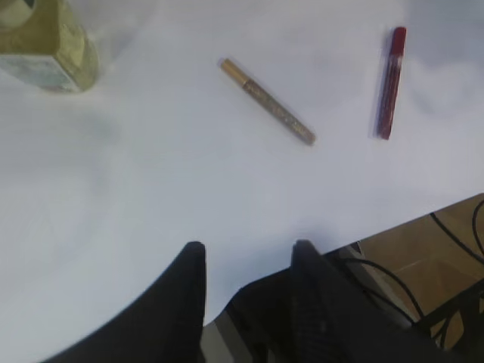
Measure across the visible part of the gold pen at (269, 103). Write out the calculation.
True size ~ 12.7 cm
Edges: (222, 62), (313, 142)
Size in pixels = sqrt((313 - 222)**2 + (142 - 62)**2) = 121 px
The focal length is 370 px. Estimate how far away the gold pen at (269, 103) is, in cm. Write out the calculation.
Depth = focal length * true size / size in pixels = 370 * 12.7 / 121 = 38.8 cm
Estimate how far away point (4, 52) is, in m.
0.234
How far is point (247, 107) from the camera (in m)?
0.396
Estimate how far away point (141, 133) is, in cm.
37.4
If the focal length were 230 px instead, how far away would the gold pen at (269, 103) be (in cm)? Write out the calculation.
Depth = focal length * true size / size in pixels = 230 * 12.7 / 121 = 24.1 cm
